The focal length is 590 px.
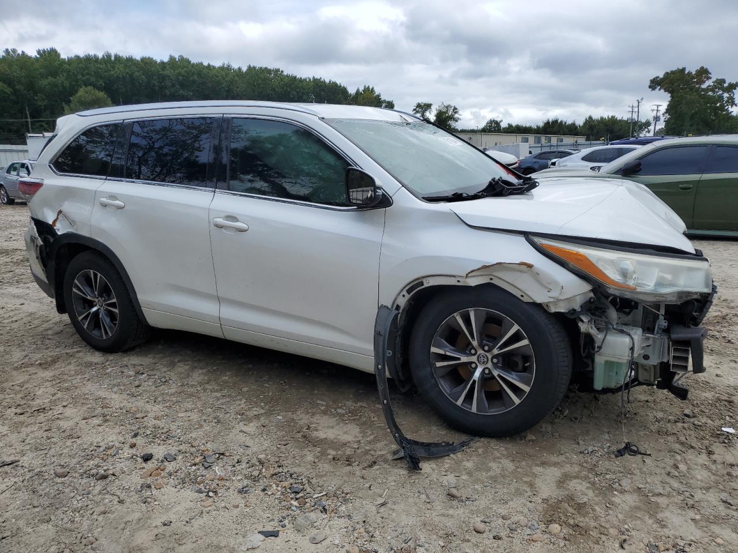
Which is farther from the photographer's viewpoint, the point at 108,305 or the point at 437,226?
the point at 108,305

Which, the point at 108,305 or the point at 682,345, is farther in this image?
the point at 108,305

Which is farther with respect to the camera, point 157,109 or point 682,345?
point 157,109

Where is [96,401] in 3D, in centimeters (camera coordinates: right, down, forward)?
(-179, 82, 385)

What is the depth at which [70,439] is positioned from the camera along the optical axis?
11.0ft

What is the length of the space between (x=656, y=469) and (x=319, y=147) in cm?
252

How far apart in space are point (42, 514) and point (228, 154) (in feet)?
7.58

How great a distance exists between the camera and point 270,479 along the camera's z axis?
9.56 feet

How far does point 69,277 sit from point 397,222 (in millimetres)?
2885

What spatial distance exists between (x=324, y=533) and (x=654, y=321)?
1878 mm

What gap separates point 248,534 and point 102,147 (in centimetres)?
325

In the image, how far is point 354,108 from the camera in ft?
13.1

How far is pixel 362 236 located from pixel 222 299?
3.79 ft

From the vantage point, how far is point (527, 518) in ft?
8.38

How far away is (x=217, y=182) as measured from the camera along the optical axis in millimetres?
3885

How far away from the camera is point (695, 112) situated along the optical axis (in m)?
56.9

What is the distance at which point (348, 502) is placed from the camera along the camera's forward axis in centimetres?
272

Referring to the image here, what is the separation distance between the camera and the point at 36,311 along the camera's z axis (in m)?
5.96

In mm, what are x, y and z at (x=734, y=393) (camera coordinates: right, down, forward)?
(2316, 739, 3713)

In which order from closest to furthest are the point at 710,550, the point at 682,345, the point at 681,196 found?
the point at 710,550 → the point at 682,345 → the point at 681,196

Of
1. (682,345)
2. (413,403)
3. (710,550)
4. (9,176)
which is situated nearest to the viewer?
(710,550)

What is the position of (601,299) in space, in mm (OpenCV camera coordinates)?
(1137, 114, 2865)

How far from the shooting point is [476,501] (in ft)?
8.82
